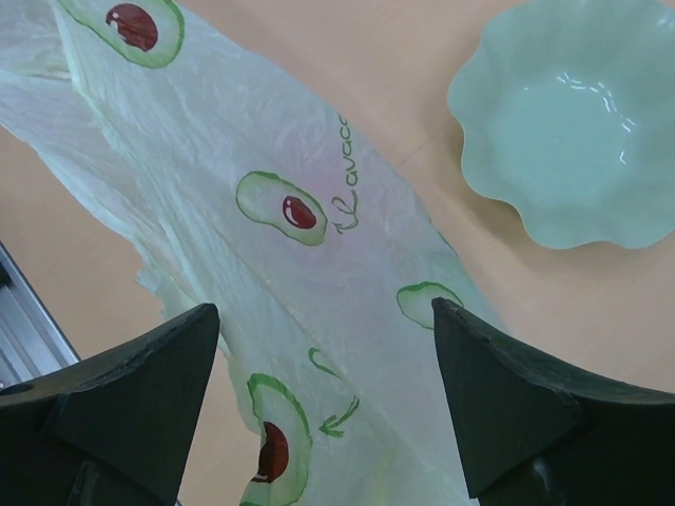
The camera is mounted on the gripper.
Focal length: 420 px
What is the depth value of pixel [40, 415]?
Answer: 61 mm
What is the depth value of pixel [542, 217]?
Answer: 354 mm
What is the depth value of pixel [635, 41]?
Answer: 362 mm
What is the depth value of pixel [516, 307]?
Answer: 385 mm
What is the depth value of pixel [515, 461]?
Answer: 81 mm
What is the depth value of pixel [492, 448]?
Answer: 93 mm
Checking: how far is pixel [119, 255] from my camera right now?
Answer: 426 mm
